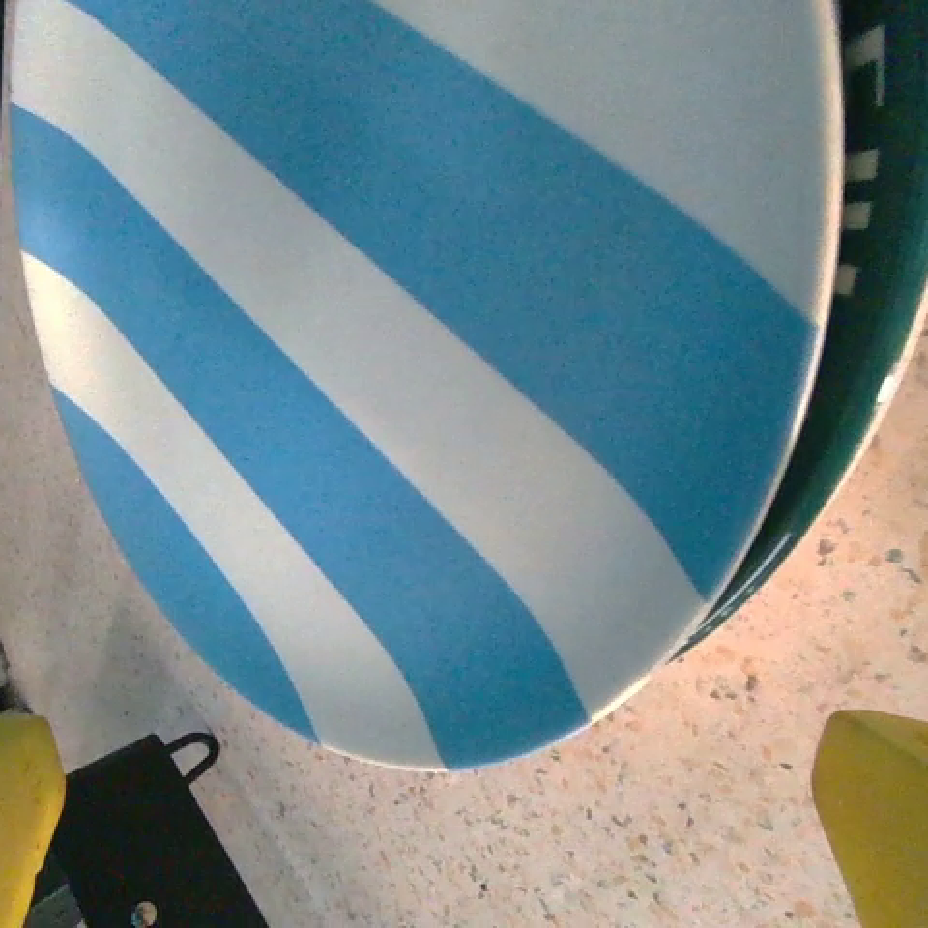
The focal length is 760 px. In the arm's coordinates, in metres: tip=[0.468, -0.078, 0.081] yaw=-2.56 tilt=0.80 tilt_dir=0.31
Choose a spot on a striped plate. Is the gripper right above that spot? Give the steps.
Striped plate: at (428, 300)
Where the gripper would land: (581, 659)
Gap right in the picture ~ -0.038 m
Gap up in the picture ~ 0.051 m
Picture right, in the arm's axes = (cos(yaw), sin(yaw)) = (cos(-2.56), sin(-2.56)) = (-0.836, -0.549)
Picture up, in the arm's axes = (-sin(yaw), cos(yaw)) = (0.549, -0.836)
Move = gap right * picture right + gap up * picture up = -0.038 * (-0.836, -0.549) + 0.051 * (0.549, -0.836) = (0.060, -0.022) m
New position = tip + move = (0.468, -0.078) + (0.060, -0.022) = (0.528, -0.100) m
Length of the move = sqrt(0.060**2 + (-0.022)**2) = 0.064 m
Lined up (within 0.02 m)? 0.064 >= 0.02, so no
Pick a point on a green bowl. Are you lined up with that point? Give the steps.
Green bowl: at (909, 53)
Where the gripper would land: (581, 659)
Gap right in the picture ~ 0.031 m
Gap up in the picture ~ 0.079 m
Picture right, in the arm's axes = (cos(yaw), sin(yaw)) = (cos(-2.56), sin(-2.56)) = (-0.836, -0.549)
Picture up, in the arm's axes = (-sin(yaw), cos(yaw)) = (0.549, -0.836)
Move = gap right * picture right + gap up * picture up = 0.031 * (-0.836, -0.549) + 0.079 * (0.549, -0.836) = (0.017, -0.083) m
New position = tip + move = (0.468, -0.078) + (0.017, -0.083) = (0.485, -0.161) m
Length of the move = sqrt(0.017**2 + (-0.083)**2) = 0.085 m
Lined up (within 0.02 m)? 0.085 >= 0.02, so no
